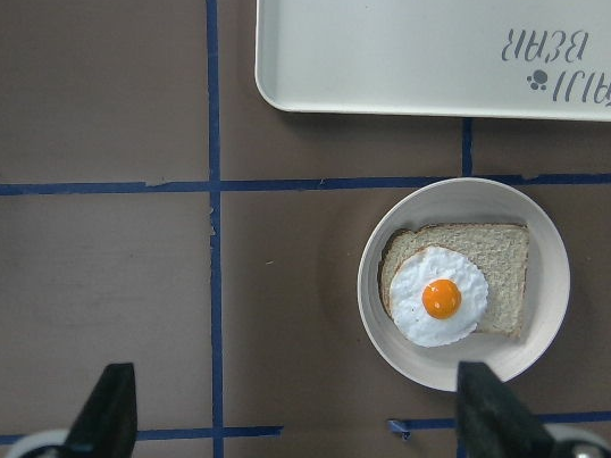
Operator: How far is the bread from the end effector fingertips? Measure in cm. Just the number.
Robot: 39.5
